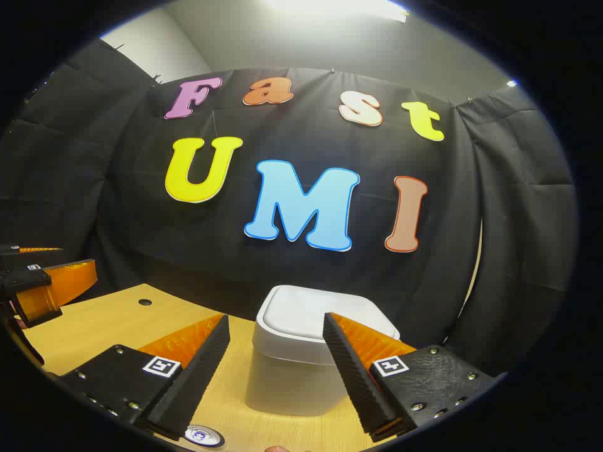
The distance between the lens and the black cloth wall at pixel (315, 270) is 25.2in.
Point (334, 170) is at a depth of 25.0in.
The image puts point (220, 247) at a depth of 25.5in.
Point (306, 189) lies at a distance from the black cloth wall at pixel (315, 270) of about 11.8in.
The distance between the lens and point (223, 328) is 4.7in.
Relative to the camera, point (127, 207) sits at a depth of 24.3in.
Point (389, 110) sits 26.8in from the camera.
